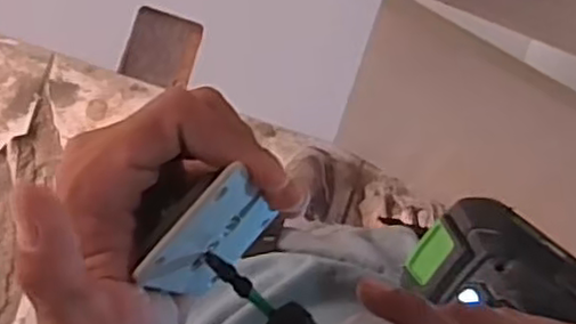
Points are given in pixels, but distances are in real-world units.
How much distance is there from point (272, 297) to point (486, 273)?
0.130 metres

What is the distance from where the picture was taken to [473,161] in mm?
1294

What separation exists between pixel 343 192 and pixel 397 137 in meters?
0.139

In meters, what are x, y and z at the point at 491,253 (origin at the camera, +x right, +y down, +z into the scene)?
(0.108, 0.049, 0.410)

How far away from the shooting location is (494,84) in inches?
47.83

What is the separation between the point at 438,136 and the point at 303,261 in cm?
89.0

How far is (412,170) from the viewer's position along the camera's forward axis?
138.1cm

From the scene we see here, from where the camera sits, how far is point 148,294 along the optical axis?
0.270 m

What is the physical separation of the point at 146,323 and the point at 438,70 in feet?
3.580

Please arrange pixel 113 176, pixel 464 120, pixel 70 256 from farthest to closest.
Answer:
pixel 464 120
pixel 113 176
pixel 70 256

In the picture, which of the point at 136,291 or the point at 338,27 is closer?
the point at 136,291

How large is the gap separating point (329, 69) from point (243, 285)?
11.82 inches

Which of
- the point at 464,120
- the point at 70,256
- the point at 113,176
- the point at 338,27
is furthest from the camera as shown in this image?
the point at 464,120

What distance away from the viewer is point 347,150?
4.712ft

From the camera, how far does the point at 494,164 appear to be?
49.49 inches

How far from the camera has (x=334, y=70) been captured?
56.3 centimetres

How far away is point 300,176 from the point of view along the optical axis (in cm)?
132.8

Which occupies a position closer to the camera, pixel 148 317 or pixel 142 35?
pixel 148 317

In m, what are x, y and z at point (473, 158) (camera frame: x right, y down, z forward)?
(0.313, -0.007, 1.291)

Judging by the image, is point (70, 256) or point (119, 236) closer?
point (70, 256)

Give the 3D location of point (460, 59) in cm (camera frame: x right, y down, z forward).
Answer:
(28.2, -16.8, 125.4)

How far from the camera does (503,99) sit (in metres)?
1.209

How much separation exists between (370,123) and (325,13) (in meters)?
0.861
